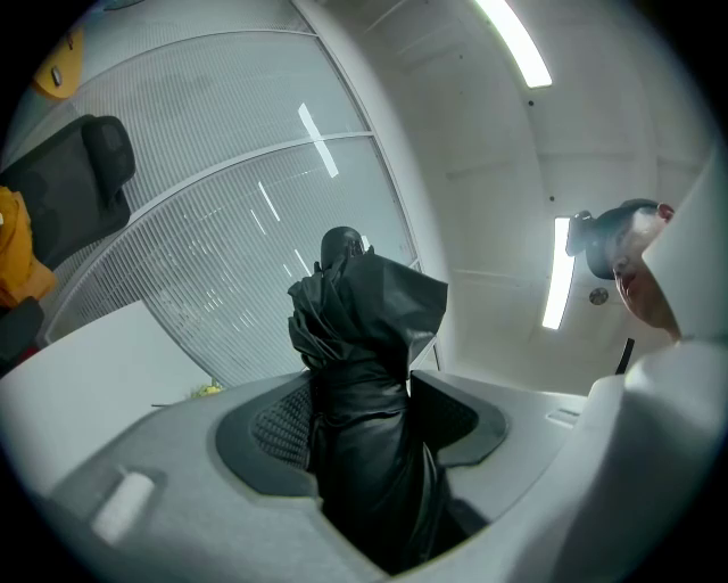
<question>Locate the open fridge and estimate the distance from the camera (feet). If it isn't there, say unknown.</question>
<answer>unknown</answer>
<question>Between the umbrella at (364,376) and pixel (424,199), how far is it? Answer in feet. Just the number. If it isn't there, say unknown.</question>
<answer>6.2</answer>
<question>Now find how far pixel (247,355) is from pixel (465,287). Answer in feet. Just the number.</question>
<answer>8.3</answer>
